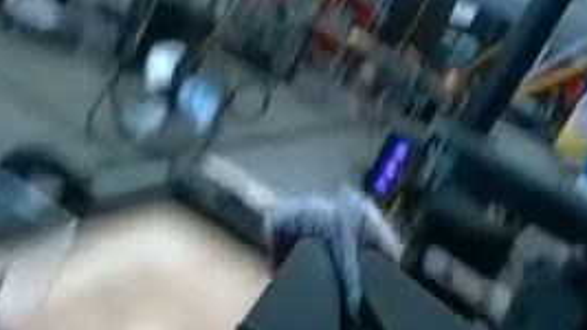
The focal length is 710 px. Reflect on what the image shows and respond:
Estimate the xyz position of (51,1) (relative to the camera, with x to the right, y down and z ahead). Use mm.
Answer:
(-1377, -933, 4011)

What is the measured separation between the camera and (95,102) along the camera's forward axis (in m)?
3.485

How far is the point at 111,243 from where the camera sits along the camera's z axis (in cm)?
51.2

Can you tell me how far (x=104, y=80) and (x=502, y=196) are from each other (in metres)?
3.273

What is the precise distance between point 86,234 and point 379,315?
0.454 m

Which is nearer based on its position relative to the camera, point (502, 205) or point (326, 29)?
point (502, 205)

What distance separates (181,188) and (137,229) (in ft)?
0.301

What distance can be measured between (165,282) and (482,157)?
51.0 cm

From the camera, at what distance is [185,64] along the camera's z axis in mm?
3198

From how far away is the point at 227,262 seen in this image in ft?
1.888

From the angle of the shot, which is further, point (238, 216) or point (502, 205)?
point (502, 205)

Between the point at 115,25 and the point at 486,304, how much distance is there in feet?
13.455

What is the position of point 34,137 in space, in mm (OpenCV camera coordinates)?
(-1013, -108, 2761)

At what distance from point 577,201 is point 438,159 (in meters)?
0.182

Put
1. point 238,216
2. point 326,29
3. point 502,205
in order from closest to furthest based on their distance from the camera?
point 238,216
point 502,205
point 326,29

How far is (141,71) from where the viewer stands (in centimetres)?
336.1

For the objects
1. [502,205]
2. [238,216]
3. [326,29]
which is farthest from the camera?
[326,29]

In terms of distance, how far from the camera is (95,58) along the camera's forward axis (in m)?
4.128

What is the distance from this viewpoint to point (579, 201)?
0.827 m

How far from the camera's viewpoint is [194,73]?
3267 millimetres

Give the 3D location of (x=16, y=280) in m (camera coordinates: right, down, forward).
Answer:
(-0.162, 0.067, 0.413)

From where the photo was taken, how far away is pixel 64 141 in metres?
2.856
